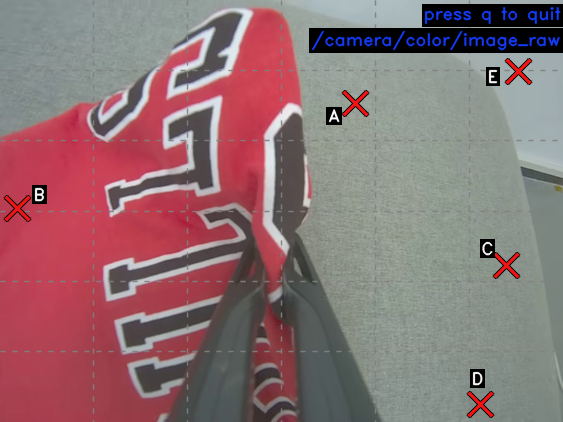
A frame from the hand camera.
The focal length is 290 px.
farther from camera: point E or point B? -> Point E.
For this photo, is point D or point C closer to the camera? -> Point D.
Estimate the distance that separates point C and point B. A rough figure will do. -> Roughly 13 in.
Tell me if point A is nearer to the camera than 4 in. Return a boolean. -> False
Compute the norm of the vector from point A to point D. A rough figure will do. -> Roughly 10 in.
